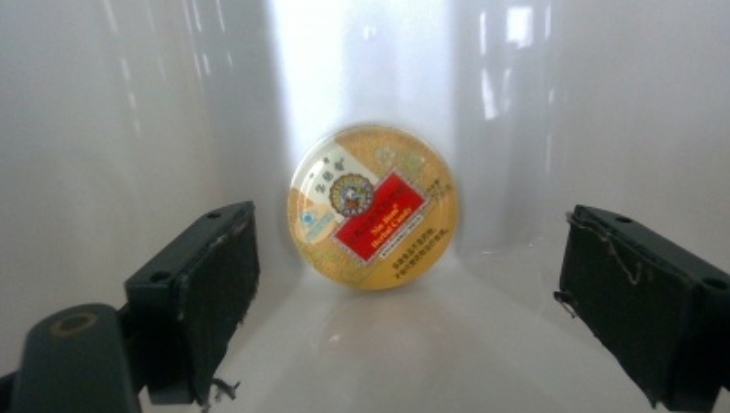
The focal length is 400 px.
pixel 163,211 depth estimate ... 7 in.
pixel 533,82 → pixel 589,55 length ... 1 in.
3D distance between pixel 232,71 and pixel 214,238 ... 4 in.
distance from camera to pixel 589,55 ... 7 in.
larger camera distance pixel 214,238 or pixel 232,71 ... Pixel 232,71.
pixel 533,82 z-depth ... 7 in.
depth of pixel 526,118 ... 7 in.
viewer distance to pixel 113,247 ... 8 in.
